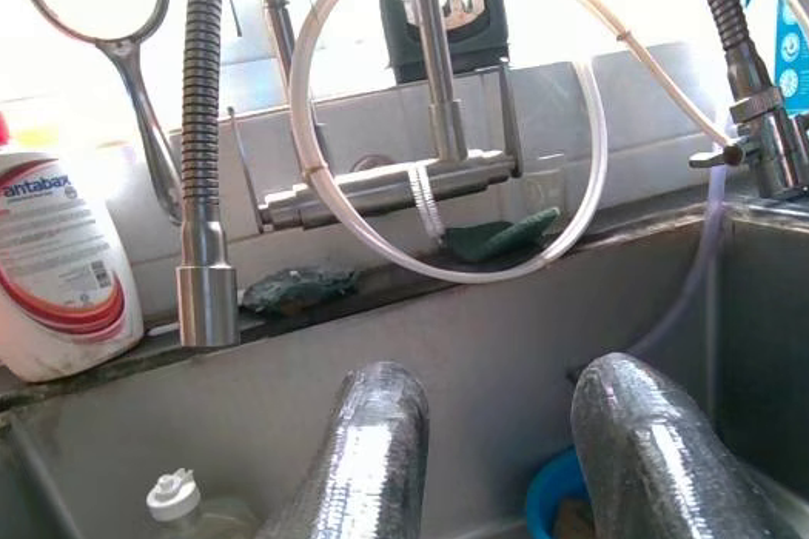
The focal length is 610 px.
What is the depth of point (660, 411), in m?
0.077
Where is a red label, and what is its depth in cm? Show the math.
Position in the image: (46, 250)
Edge pixels: (8, 293), (100, 219)
Size in pixels = √((100 - 8)² + (293 - 219)²) = 118 px
Physical size ≈ 6.7 cm
Depth = focal length · physical size / size in pixels = 610 · 6.7 / 118 = 34.6 cm
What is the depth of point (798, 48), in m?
0.437
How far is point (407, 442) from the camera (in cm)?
7.7
